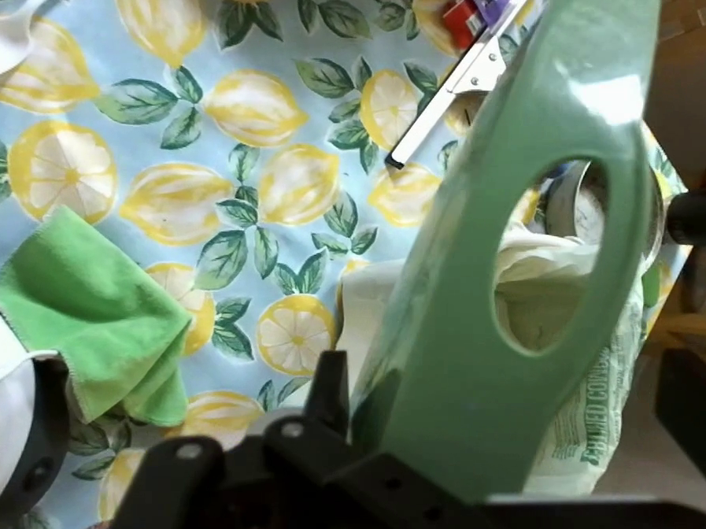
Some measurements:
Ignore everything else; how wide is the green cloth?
Approx. 8.8 cm
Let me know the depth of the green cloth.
Approx. 41.8 cm
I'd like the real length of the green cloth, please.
Approx. 16.9 cm
